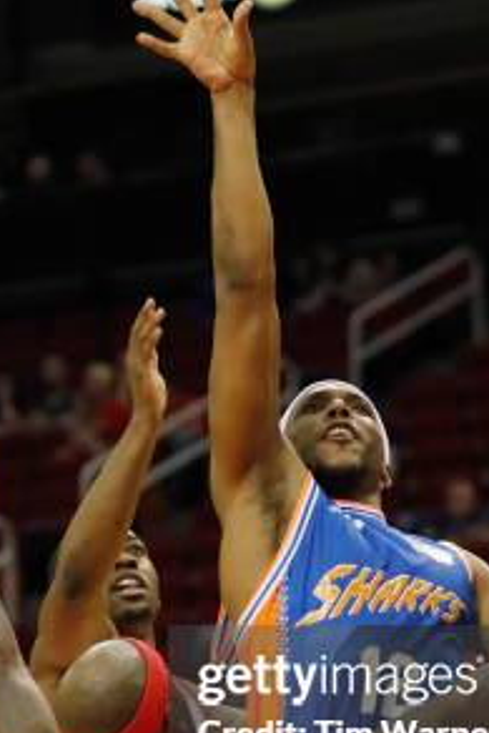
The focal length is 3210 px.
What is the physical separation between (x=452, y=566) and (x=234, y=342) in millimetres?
642

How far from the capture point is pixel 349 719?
6.05 metres

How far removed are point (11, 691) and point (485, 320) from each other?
55.1 ft

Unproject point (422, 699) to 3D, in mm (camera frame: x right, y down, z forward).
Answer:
(326, 609, 5866)

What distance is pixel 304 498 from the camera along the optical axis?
6241 mm

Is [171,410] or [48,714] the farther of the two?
[171,410]

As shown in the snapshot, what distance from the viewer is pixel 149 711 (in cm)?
553

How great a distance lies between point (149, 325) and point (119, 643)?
1257mm

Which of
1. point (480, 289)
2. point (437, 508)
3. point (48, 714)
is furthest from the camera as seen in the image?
point (480, 289)

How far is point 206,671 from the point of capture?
20.5 ft

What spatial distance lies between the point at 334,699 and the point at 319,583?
8.9 inches

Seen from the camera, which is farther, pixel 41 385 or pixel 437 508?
pixel 41 385

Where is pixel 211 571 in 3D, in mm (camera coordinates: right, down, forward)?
(-177, 1108, 17373)

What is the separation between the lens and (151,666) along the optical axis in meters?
5.62

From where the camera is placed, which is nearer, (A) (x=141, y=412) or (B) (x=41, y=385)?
(A) (x=141, y=412)

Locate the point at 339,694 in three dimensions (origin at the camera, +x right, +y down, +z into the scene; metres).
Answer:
(0.18, 0.62, 6.11)

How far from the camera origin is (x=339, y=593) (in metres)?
6.16

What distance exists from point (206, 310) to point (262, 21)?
2.19 meters

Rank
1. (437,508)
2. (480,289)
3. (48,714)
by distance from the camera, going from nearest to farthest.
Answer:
(48,714)
(437,508)
(480,289)

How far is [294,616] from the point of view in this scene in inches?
242

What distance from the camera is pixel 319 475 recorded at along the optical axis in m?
6.45

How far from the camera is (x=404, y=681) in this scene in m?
6.05

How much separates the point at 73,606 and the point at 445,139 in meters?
18.6
